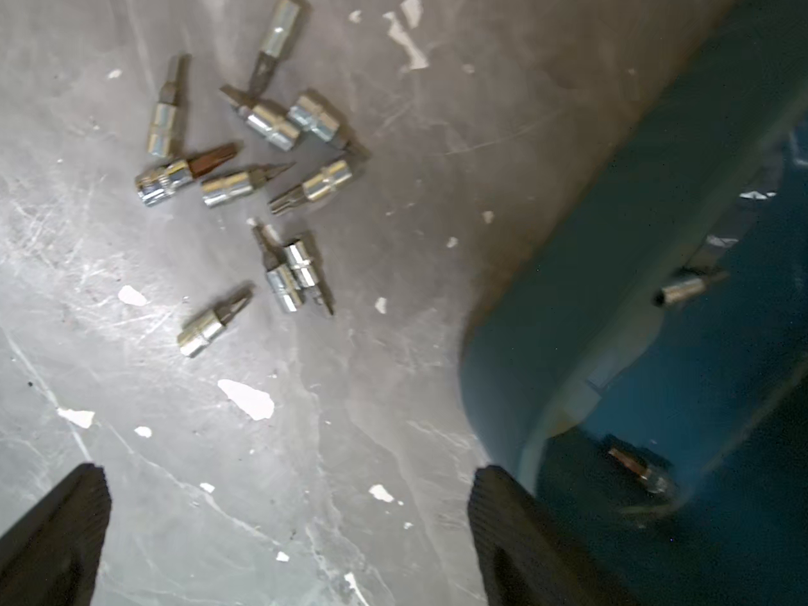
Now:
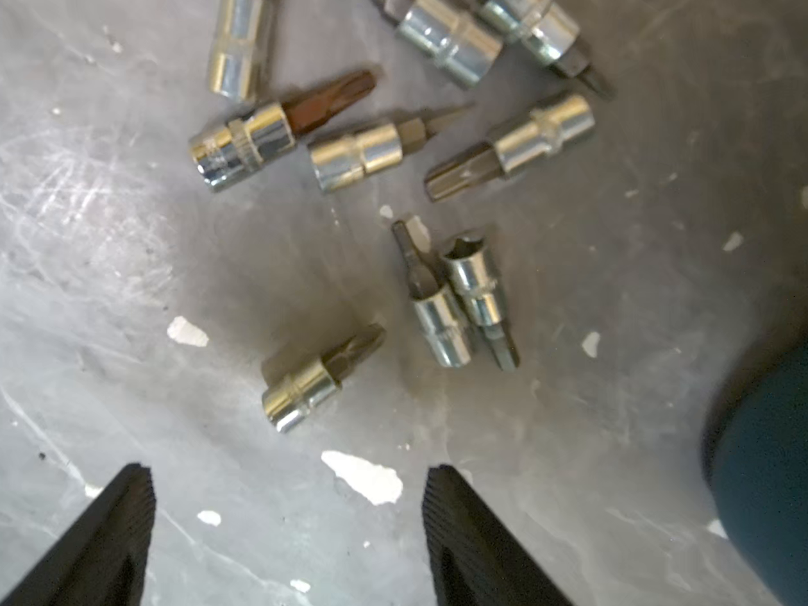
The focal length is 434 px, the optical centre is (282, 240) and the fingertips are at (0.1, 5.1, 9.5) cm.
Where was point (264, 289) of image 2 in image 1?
[179, 267]
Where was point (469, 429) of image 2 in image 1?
[313, 363]
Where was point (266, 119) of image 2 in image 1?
[177, 168]
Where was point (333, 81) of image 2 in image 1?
[215, 149]
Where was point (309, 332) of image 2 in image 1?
[207, 295]
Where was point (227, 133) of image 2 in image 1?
[156, 174]
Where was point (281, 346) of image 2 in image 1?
[190, 305]
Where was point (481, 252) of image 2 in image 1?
[300, 242]
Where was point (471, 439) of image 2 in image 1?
[315, 370]
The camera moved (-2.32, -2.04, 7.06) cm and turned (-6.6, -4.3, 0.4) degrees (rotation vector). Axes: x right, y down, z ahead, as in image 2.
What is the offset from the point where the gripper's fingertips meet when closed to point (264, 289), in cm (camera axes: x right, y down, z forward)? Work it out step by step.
In image 1: (179, 267)
Lens distortion: small
Corrected for the turn = (179, 267) rotated by (6.6, 4.3, -0.4) degrees = (213, 217)
Shift in y = 217 − 289 = -72 px
Pixels from centre = 217 − 240 = -23 px
Depth = (focal length × move down − pixels from centre × move ahead) / shift = (434 × (-2.04) − (-23) × 7.06) / (-72) = (-885.36 − (-162.38)) / (-72) = -722.98 / (-72) = 10.0 cm
Right of the camera = (x − centre x) × depth / focal length = (264 − 282) × 10.0 / 434 = -0.4 cm
Down from the camera = (y − centre y) × depth / focal length = (289 − 240) × 10.0 / 434 = 1.1 cm
Offset = (right, down, depth) − fingertips = (-0.4, 1.1, 10.0) − (0.1, 5.1, 9.5) = (-0.5, -4.0, 0.5) cm
Between the fingers? no
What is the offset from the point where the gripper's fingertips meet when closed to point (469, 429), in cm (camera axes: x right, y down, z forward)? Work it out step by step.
In image 1: (313, 363)
Lens distortion: small
Corrected for the turn = (313, 363) rotated by (6.6, 4.3, -0.4) degrees = (345, 311)
Shift in x = 345 − 469 = -124 px
Pixels from centre = 345 − 282 = 63 px
Depth = (focal length × move right − pixels from centre × move ahead) / shift = (434 × (-2.32) − 63 × 7.06) / (-124) = (-1006.88 − 444.78) / (-124) = -1451.66 / (-124) = 11.7 cm
Right of the camera ≈ 5.1 cm
Down from the camera ≈ 4.8 cm
Offset = (right, down, depth) − fingertips = (5.1, 4.8, 11.7) − (0.1, 5.1, 9.5) = (5.0, -0.3, 2.2) cm
Between the fingers? no
